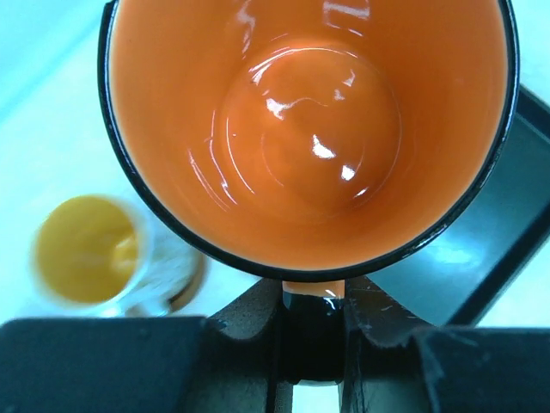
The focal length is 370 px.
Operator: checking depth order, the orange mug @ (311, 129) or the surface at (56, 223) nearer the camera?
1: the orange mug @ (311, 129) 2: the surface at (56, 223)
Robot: 1
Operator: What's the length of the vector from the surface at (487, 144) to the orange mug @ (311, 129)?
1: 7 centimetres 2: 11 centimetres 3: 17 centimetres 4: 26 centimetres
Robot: 1
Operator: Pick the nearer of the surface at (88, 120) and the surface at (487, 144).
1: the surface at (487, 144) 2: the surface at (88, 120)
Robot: 1
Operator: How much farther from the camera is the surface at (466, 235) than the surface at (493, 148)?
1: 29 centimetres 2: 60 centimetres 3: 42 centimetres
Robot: 1
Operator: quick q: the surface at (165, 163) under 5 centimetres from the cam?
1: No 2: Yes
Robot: 1
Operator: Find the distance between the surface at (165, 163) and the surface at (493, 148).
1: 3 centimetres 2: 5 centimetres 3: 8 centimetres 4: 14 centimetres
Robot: 3
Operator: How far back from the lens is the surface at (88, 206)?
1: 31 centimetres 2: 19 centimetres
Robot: 1
